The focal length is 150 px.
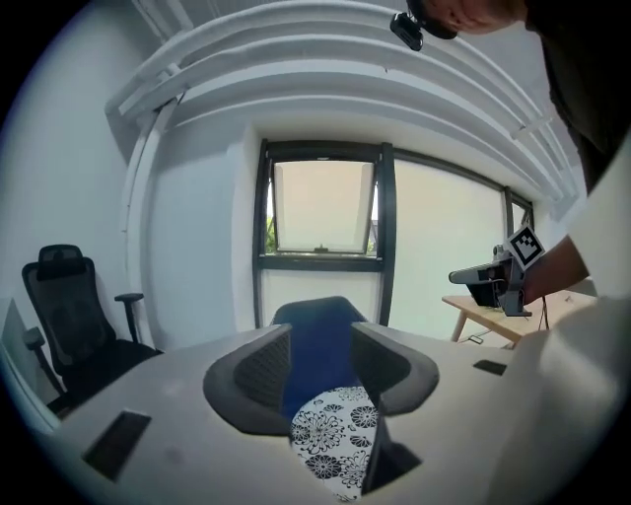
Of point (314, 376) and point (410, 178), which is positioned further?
point (410, 178)

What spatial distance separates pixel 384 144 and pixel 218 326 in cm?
158.4

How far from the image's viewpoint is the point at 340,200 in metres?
1.103

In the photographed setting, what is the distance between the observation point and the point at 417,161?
93.4cm

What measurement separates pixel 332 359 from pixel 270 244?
3.158 ft

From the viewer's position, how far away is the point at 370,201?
1.089 meters

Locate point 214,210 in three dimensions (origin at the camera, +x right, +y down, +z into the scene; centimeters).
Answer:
(-52.7, -21.6, 66.2)

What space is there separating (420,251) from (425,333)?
0.751 meters

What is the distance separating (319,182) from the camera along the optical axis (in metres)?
1.057

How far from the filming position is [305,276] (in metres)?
1.021

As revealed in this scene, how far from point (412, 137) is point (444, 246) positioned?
2.810 ft

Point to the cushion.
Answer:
(334, 444)

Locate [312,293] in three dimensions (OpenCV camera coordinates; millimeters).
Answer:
(-36, 292, 1035)

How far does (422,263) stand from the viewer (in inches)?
39.31

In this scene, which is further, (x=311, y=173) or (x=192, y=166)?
(x=311, y=173)

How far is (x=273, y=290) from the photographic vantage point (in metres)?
1.027

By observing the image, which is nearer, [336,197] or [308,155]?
[308,155]

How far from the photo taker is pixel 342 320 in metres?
0.505
